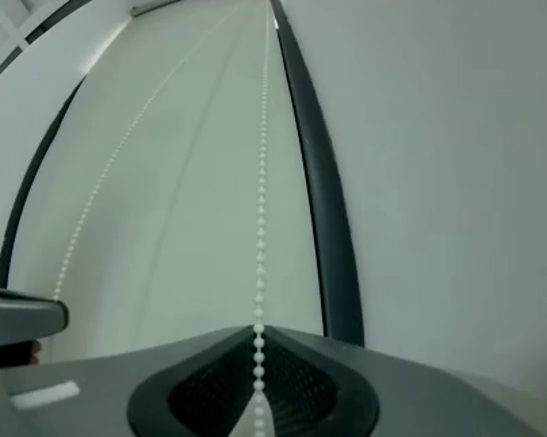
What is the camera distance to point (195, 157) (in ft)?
1.033

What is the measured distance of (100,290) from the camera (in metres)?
0.246

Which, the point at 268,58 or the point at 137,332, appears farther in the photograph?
the point at 268,58

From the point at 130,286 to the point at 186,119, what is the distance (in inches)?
12.07

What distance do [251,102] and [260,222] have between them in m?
0.240

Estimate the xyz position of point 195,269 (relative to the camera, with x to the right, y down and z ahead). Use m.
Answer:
(-0.101, 0.067, 0.249)

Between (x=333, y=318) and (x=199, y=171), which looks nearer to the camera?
(x=333, y=318)

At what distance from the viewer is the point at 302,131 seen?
0.987 ft

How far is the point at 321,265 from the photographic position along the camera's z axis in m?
0.235

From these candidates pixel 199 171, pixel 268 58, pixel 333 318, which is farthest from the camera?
pixel 268 58

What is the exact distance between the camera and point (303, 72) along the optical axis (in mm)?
345

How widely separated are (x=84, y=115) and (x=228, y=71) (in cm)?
40.6

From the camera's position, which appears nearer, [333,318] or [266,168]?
[333,318]

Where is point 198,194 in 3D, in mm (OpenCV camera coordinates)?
(-111, -37, 290)

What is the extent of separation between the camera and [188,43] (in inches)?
18.16

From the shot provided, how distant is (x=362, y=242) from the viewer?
0.217 m

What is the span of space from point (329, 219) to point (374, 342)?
5.70 inches

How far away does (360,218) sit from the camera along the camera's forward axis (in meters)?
0.226

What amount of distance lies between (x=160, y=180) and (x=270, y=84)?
0.279m

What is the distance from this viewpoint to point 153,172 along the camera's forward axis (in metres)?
0.314

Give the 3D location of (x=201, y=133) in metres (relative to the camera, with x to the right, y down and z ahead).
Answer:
(-0.126, -0.152, 0.333)

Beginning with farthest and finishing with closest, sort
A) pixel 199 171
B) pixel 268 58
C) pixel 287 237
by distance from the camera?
1. pixel 268 58
2. pixel 199 171
3. pixel 287 237

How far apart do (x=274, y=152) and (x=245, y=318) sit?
0.783 ft
